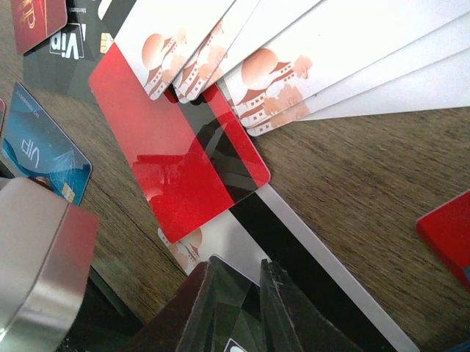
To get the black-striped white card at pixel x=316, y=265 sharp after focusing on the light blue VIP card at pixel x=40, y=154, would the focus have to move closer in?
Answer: yes
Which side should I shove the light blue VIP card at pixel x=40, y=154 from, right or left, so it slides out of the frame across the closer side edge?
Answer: right
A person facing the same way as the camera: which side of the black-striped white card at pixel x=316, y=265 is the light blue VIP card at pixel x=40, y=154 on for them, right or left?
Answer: left
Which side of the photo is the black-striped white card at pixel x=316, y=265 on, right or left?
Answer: right
